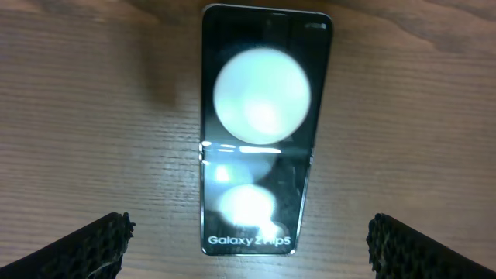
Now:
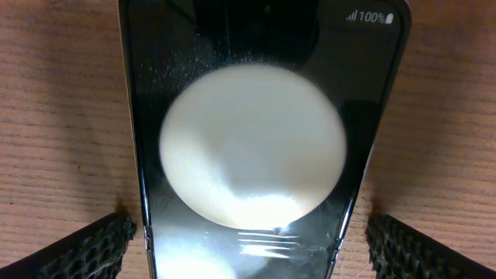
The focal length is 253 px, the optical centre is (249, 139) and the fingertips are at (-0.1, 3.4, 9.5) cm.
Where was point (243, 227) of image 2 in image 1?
[256, 142]
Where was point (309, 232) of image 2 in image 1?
[294, 144]
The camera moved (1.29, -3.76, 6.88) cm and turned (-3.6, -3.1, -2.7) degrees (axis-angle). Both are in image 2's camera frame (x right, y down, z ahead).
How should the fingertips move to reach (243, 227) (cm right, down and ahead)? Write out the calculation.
Same point in image 1: (256, 142)
Lens distortion: small
Corrected for the turn = (256, 142) rotated by (3.6, 3.1, 2.7) degrees = (270, 127)
Parallax in y = 127 - 227 = -100 px
Pixels from centre = 127 - 139 = -12 px
Depth = (focal length * move down - pixels from centre * move ahead) / parallax = (253 * (-3.76) - (-12) * 6.88) / (-100) = (-951.28 - (-82.56)) / (-100) = -868.72 / (-100) = 8.7 cm
Right of the camera = (x - centre x) * depth / focal length = (243 - 249) * 8.7 / 253 = -0.2 cm
Down from the camera = (y - centre y) * depth / focal length = (227 - 139) * 8.7 / 253 = 3.0 cm
From the fingertips = (right, down, depth) - fingertips = (-0.2, 3.0, 8.7) - (-0.1, 3.4, 9.5) = (-0.1, -0.4, -0.8) cm
Between the fingers? yes
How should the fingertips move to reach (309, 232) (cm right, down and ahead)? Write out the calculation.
Same point in image 1: (294, 144)
Lens distortion: small
Corrected for the turn = (294, 144) rotated by (3.6, 3.1, 2.7) degrees = (308, 131)
Parallax in y = 131 - 232 = -101 px
Pixels from centre = 131 - 139 = -8 px
Depth = (focal length * move down - pixels from centre * move ahead) / parallax = (253 * (-3.76) - (-8) * 6.88) / (-101) = (-951.28 - (-55.04)) / (-101) = -896.24 / (-101) = 8.9 cm
Right of the camera = (x - centre x) * depth / focal length = (309 - 249) * 8.9 / 253 = 2.1 cm
Down from the camera = (y - centre y) * depth / focal length = (232 - 139) * 8.9 / 253 = 3.3 cm
From the fingertips = (right, down, depth) - fingertips = (2.1, 3.3, 8.9) - (-0.1, 3.4, 9.5) = (2.2, -0.1, -0.6) cm
Between the fingers? maybe
